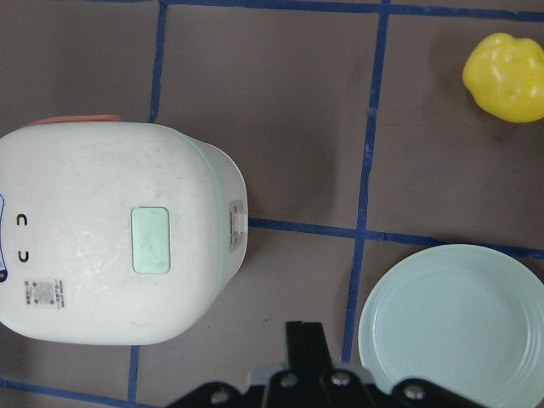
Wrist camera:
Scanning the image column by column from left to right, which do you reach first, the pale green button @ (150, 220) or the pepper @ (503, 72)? the pale green button
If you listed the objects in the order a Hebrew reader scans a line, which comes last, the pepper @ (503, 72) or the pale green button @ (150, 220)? the pale green button
